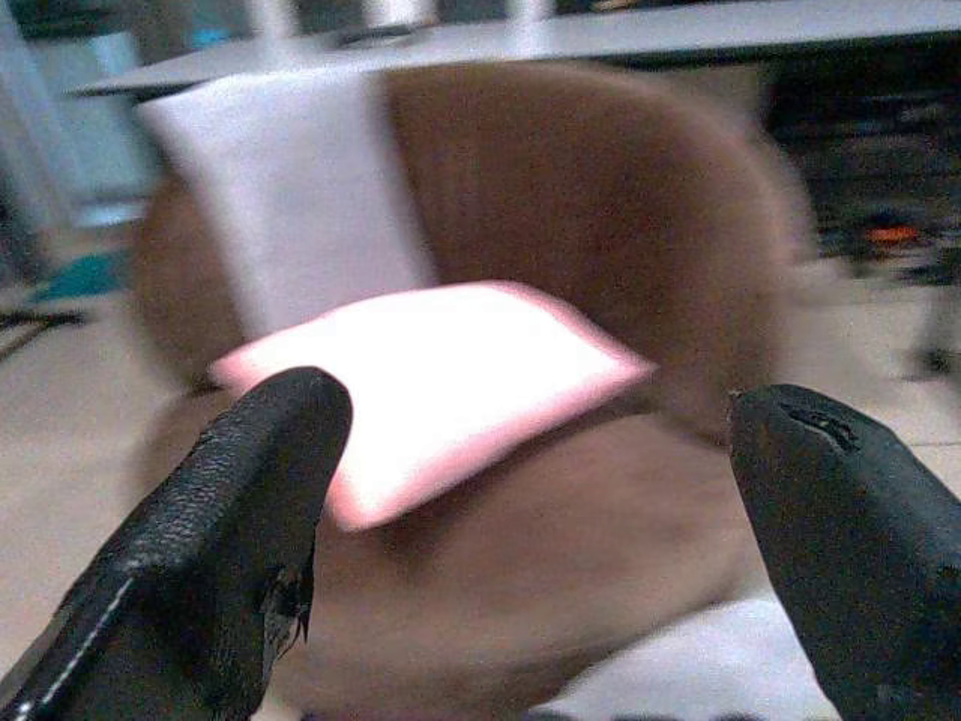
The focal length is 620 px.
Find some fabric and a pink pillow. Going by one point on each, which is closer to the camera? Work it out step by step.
Fabric: pixel (302, 194), depth ≈ 74.8 cm
Pink pillow: pixel (455, 374), depth ≈ 63.0 cm
Comparison: 63.0 < 74.8
Closer: pink pillow
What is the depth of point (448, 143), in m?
0.88
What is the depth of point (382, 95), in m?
0.89
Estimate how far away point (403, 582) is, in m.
0.56
